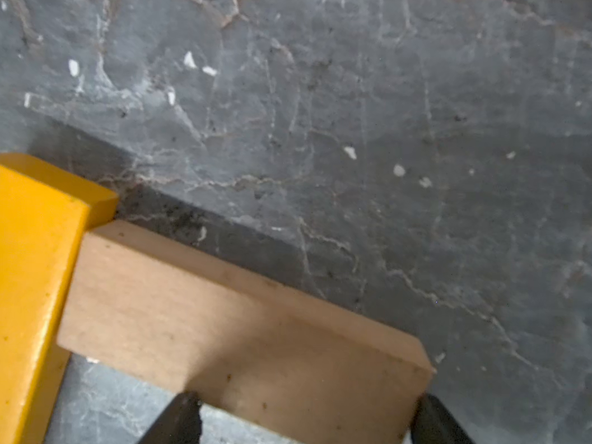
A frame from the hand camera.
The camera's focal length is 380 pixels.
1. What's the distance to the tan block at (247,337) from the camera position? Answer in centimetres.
~9.3 centimetres
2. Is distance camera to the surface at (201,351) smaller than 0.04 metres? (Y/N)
N
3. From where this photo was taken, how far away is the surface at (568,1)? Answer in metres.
~0.088 metres
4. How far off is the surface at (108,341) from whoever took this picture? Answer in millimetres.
~97 millimetres
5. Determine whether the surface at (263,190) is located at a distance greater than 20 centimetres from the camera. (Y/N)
N
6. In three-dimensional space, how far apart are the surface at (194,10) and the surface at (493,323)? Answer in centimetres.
~11.3 centimetres
